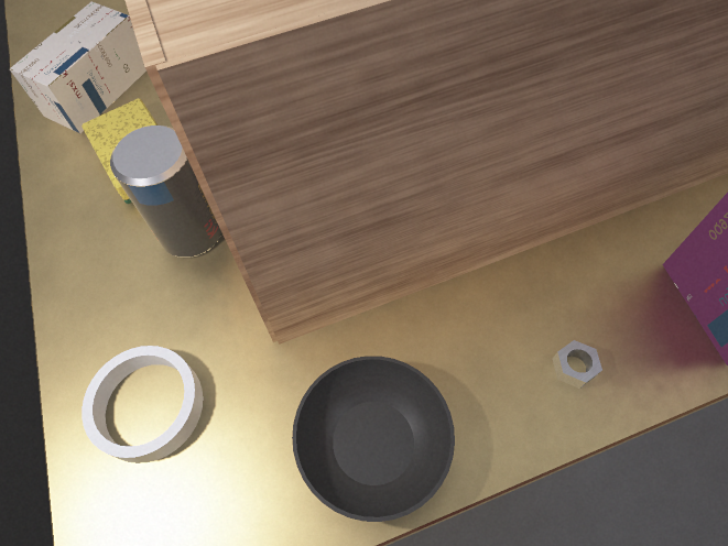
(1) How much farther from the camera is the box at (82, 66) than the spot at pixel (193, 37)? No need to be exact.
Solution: 36 centimeters
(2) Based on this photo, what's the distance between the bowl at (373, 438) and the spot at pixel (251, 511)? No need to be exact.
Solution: 11 centimeters
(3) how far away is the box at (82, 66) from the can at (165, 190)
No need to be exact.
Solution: 26 centimeters
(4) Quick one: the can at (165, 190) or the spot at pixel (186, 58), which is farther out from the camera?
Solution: the can at (165, 190)
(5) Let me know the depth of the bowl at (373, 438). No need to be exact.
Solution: 44 centimeters
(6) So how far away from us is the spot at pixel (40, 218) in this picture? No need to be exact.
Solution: 57 centimeters
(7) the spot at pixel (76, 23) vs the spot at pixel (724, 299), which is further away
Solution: the spot at pixel (76, 23)
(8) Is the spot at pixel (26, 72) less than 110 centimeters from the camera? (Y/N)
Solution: Y
